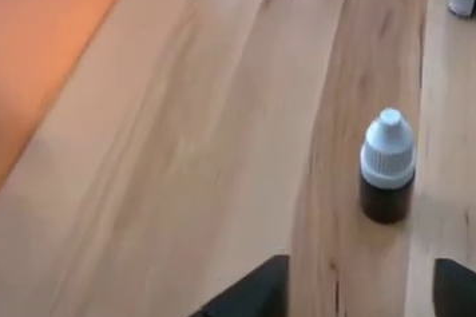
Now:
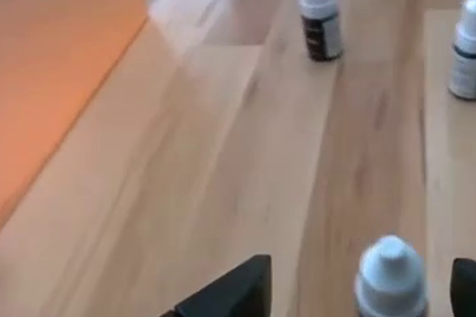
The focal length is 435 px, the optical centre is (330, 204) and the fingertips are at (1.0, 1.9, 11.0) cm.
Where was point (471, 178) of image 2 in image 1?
[460, 86]
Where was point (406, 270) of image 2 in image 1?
[402, 135]
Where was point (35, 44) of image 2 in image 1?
out of view
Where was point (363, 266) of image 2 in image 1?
[367, 136]
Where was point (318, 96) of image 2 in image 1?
[329, 10]
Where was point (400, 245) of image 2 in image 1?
[397, 116]
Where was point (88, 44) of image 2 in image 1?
out of view
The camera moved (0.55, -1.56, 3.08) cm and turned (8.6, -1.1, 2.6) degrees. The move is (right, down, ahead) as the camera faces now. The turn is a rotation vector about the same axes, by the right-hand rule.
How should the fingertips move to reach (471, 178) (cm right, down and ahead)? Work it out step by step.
Match in image 1: (460, 86)
Lens distortion: small
Without the rotation = (460, 86) rotated by (-8.6, 1.1, -2.6) degrees = (461, 148)
Parallax in y = 148 - 178 = -30 px
Pixels from centre = 148 - 204 = -56 px
Depth = (focal length * move down - pixels from centre * move ahead) / parallax = (435 * (-1.56) - (-56) * 3.08) / (-30) = (-678.6 - (-172.48)) / (-30) = -506.12 / (-30) = 16.9 cm
Right of the camera = (x - centre x) * depth / focal length = (471 - 330) * 16.9 / 435 = 5.5 cm
Down from the camera = (y - centre y) * depth / focal length = (178 - 204) * 16.9 / 435 = -1.0 cm
Offset = (right, down, depth) - fingertips = (5.5, -1.0, 16.9) - (1.0, 1.9, 11.0) = (4.5, -2.9, 5.9) cm
Between the fingers? no
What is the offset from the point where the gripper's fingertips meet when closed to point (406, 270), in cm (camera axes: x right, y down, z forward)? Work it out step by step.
Match in image 1: (402, 135)
Lens distortion: small
Without the rotation = (402, 135) rotated by (-8.6, 1.1, -2.6) degrees = (408, 197)
Parallax in y = 197 - 270 = -73 px
Pixels from centre = 197 - 204 = -7 px
Depth = (focal length * move down - pixels from centre * move ahead) / parallax = (435 * (-1.56) - (-7) * 3.08) / (-73) = (-678.6 - (-21.56)) / (-73) = -657.04 / (-73) = 9.0 cm
Right of the camera = (x - centre x) * depth / focal length = (406 - 330) * 9.0 / 435 = 1.6 cm
Down from the camera = (y - centre y) * depth / focal length = (270 - 204) * 9.0 / 435 = 1.4 cm
Offset = (right, down, depth) - fingertips = (1.6, 1.4, 9.0) - (1.0, 1.9, 11.0) = (0.6, -0.5, -2.0) cm
Between the fingers? maybe
